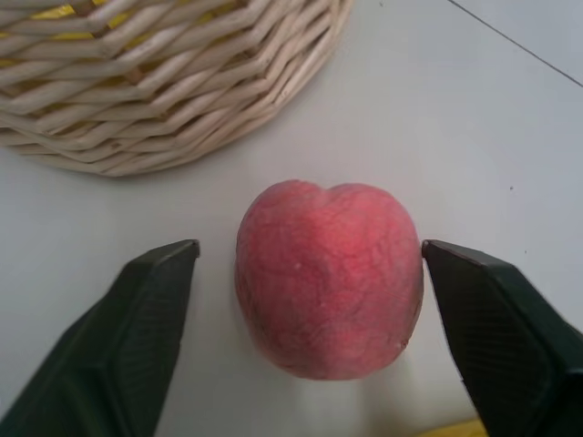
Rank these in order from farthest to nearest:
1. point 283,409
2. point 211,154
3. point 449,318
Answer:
1. point 211,154
2. point 283,409
3. point 449,318

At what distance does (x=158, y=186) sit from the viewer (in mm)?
147

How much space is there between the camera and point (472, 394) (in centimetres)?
7.5

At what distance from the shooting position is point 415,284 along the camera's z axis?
0.089 metres

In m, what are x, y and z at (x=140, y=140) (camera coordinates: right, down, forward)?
(-0.049, -0.026, 0.120)

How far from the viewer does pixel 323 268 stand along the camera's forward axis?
8.0cm

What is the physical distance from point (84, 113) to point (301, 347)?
0.295 feet

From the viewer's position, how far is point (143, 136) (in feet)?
0.381

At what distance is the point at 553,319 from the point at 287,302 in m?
0.050

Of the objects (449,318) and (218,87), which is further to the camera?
(218,87)

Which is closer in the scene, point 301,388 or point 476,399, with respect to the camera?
point 476,399

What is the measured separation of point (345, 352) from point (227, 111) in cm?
8.6

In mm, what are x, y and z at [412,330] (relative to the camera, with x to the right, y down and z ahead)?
(32, 28, 90)

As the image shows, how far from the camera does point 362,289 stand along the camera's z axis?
3.15 inches

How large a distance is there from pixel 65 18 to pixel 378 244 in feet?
0.286

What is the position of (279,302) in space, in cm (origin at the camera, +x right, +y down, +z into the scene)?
(-0.2, 1.9, 8.2)

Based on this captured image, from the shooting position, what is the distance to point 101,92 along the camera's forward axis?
98mm

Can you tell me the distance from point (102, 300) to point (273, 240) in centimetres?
3.9

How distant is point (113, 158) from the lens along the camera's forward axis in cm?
12.7

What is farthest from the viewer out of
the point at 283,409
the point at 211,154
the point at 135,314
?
the point at 211,154

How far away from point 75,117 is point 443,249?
0.109 m

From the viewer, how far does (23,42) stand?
0.084 m
